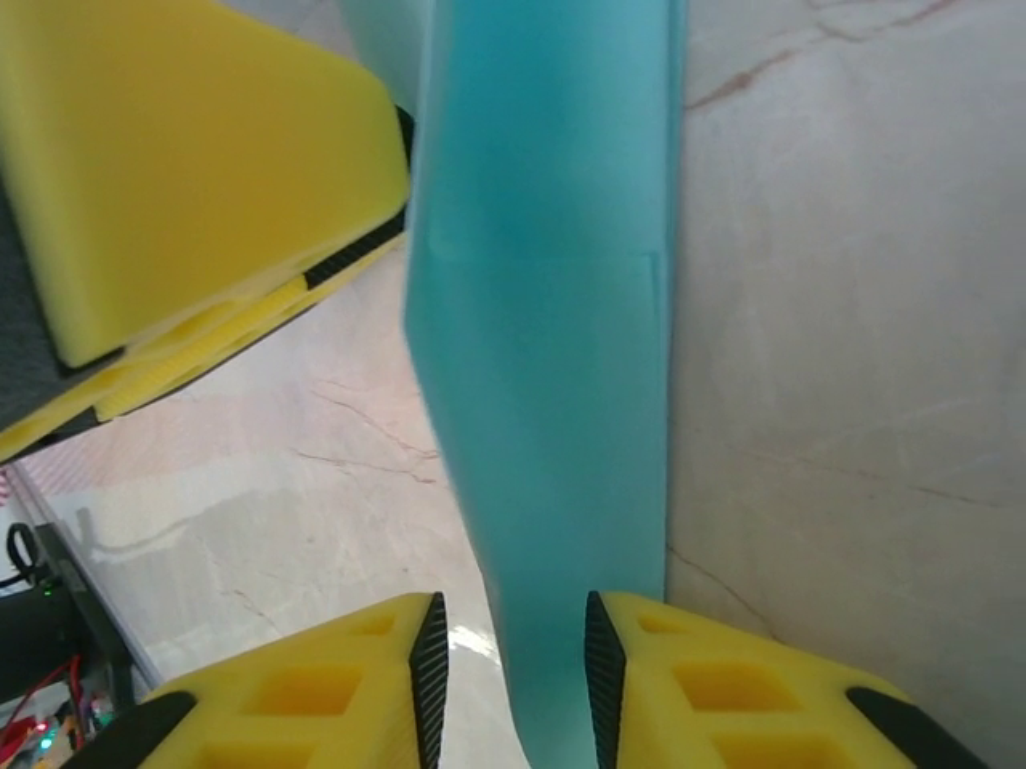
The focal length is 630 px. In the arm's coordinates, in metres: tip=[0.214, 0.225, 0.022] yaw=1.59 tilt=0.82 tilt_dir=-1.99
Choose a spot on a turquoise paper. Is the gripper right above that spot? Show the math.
Turquoise paper: pixel (542, 231)
Spot straight below the gripper: (565, 597)
Offset right in the picture ≈ -0.001 m
Offset up in the picture ≈ 0.057 m
Picture right, in the arm's axes = (cos(yaw), sin(yaw)) = (cos(1.59), sin(1.59)) = (-0.019, 1.000)
Picture up, in the arm's axes = (-sin(yaw), cos(yaw)) = (-1.000, -0.019)
Move = offset right · picture right + offset up · picture up = -0.001 · (-0.019, 1.000) + 0.057 · (-1.000, -0.019) = (-0.057, -0.002) m
Goal = tip + move = (0.214, 0.225) + (-0.057, -0.002) = (0.157, 0.223) m
Distance to move = √((-0.057)² + (-0.002)²) = 0.057 m
Lined up (within 0.02 m)? 0.057 ≥ 0.02, so no
